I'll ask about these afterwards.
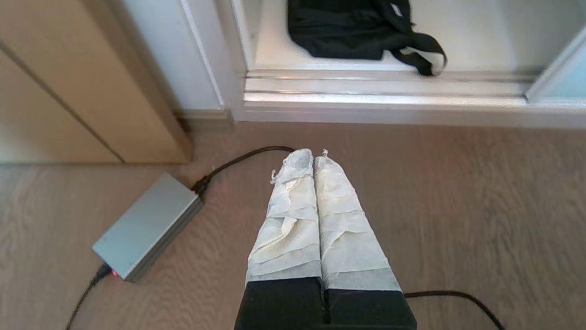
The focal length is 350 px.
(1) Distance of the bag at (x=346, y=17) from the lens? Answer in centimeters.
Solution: Around 78.3 centimeters.
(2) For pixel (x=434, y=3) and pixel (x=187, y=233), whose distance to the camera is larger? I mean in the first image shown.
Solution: It would be pixel (x=434, y=3).
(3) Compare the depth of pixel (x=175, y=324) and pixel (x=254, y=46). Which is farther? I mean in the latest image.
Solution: Pixel (x=254, y=46) is more distant.
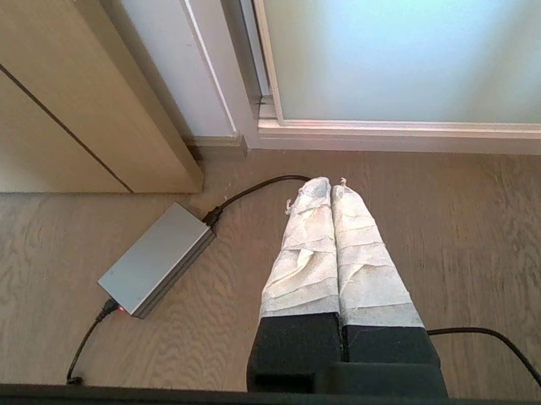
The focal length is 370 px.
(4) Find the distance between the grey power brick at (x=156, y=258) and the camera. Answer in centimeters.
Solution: The depth is 73.2 centimeters.
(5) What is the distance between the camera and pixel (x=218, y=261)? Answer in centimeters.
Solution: About 77.2 centimeters from the camera.
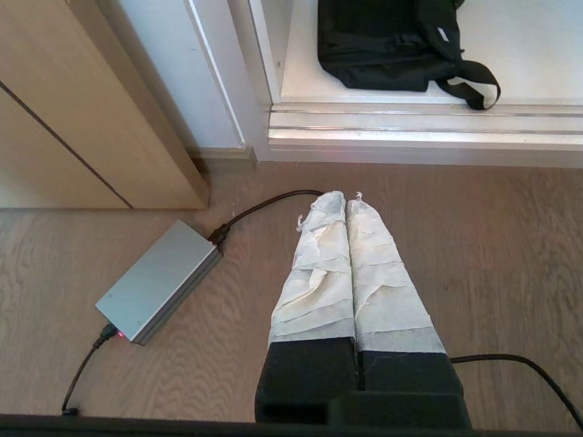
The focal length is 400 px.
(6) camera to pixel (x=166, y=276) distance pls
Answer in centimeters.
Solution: 72.3 centimeters from the camera.
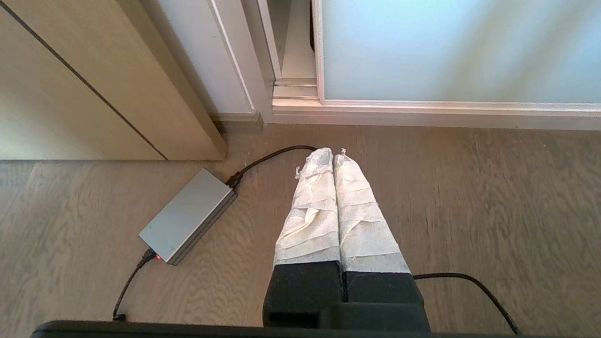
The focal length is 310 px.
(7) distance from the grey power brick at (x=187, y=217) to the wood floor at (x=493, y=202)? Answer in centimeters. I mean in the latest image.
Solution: Just about 73.2 centimeters.
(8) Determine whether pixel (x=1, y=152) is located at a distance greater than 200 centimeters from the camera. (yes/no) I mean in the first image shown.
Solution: no
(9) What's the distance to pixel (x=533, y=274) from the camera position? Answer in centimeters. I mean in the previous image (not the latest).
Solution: 70.9 centimeters.
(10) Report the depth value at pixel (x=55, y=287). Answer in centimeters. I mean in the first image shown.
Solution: Maybe 71.0 centimeters.
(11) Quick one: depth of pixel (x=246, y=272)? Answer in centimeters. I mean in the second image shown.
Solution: 75.4 centimeters, roughly.
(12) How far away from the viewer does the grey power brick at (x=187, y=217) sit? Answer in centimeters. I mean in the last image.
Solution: It's 71.4 centimeters away.
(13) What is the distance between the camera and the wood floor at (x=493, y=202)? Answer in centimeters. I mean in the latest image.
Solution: The depth is 73.4 centimeters.
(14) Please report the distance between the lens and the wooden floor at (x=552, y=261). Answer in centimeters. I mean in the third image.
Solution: The wooden floor at (x=552, y=261) sits about 71.5 centimeters away.
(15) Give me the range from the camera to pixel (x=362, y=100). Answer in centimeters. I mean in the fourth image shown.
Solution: 79.4 centimeters, roughly.
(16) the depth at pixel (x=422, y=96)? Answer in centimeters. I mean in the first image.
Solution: 79.8 centimeters, roughly.
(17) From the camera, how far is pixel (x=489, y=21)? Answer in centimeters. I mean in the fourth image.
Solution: Approximately 54.7 centimeters.
